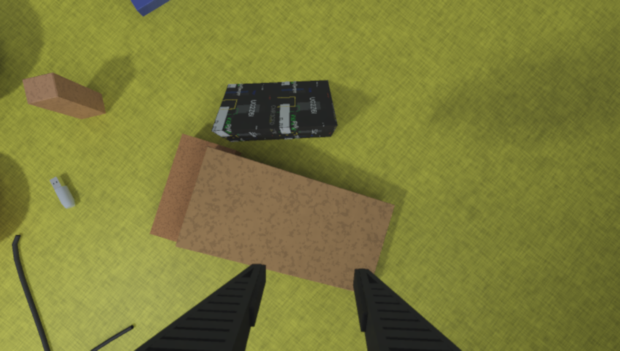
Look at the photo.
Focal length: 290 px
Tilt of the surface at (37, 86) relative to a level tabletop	0°
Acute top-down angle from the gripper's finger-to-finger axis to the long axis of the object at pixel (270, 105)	5°
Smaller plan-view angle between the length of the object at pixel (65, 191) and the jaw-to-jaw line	59°
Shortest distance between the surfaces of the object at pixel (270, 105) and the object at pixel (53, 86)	13.6 cm
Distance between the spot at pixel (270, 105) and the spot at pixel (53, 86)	19.3 cm
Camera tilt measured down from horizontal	88°
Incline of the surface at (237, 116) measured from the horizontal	46°
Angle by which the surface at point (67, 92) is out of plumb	0°
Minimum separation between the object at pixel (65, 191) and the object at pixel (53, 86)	6.7 cm
